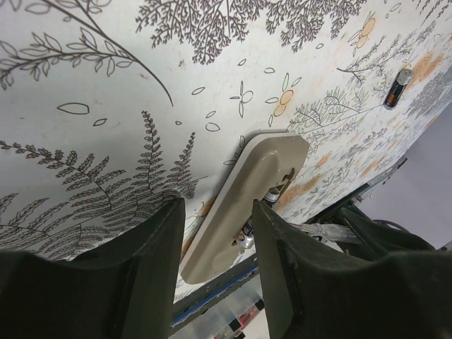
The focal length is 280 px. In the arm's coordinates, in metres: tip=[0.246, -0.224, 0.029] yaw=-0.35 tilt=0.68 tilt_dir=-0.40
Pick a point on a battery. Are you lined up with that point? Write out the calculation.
Battery: pixel (245, 238)
Going straight down, the gripper lands at: (202, 189)
Error right in the image ≈ 0.016 m
Error up in the image ≈ -0.046 m
Image right, in the arm's axes = (cos(yaw), sin(yaw)) = (cos(-0.35), sin(-0.35)) = (0.939, -0.343)
Image up, in the arm's axes = (-sin(yaw), cos(yaw)) = (0.343, 0.939)
Move = error right * image right + error up * image up = 0.016 * (0.939, -0.343) + (-0.046) * (0.343, 0.939) = (-0.001, -0.049) m
Goal = tip + move = (0.246, -0.224) + (-0.001, -0.049) = (0.245, -0.273) m
Length of the move = sqrt((-0.001)^2 + (-0.049)^2) = 0.049 m
Lined up (within 0.02 m)? 0.049 >= 0.02, so no
